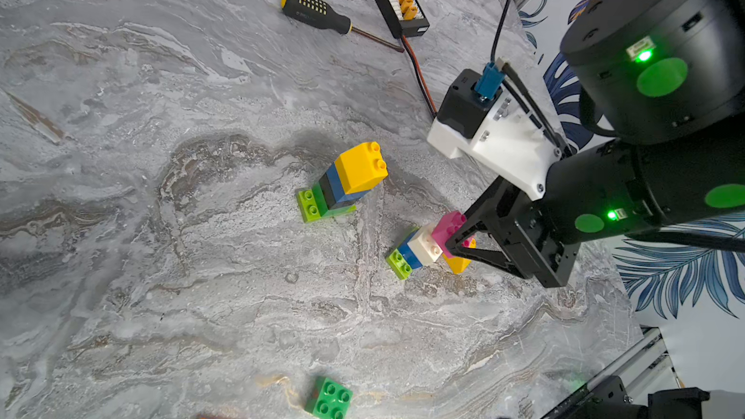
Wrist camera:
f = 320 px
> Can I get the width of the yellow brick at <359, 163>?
4.1cm.
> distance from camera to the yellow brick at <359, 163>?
28.0cm.
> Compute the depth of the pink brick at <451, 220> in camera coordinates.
33.2cm.
